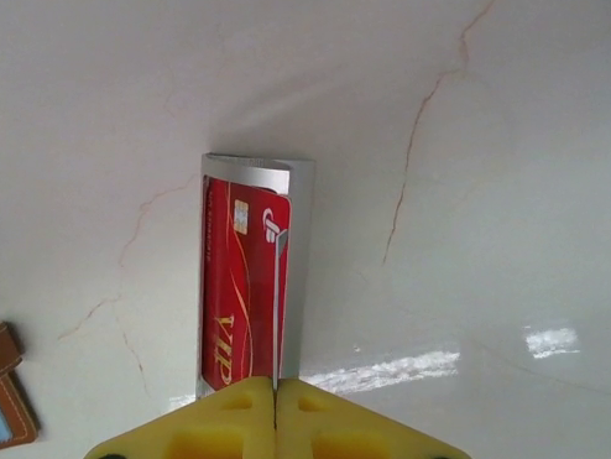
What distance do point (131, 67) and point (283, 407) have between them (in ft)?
0.54

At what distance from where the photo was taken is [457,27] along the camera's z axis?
172 millimetres

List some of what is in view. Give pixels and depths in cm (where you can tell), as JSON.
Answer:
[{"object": "pale table", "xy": [495, 81], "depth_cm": 17.4}, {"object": "red card", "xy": [243, 291], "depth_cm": 16.8}, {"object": "silvery card", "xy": [301, 254]}]

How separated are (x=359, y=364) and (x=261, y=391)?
0.421 feet

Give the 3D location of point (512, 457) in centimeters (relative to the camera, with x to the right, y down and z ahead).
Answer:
(8.4, 9.3, 20.3)

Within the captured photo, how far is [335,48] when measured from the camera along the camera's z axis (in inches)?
7.08

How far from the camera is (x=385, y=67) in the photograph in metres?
0.18

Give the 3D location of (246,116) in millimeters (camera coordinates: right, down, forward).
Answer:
(-23, -44, 190)

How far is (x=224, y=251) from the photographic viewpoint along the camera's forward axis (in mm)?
176

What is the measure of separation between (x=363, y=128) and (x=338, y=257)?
52mm

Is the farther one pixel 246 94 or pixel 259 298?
pixel 246 94

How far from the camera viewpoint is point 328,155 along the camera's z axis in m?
0.19

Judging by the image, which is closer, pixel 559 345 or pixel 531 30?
pixel 531 30

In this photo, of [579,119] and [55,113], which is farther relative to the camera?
[55,113]

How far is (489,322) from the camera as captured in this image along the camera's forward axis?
0.631 ft

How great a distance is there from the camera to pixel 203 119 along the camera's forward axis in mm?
193

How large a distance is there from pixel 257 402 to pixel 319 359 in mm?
131

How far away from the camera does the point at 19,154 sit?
0.687ft
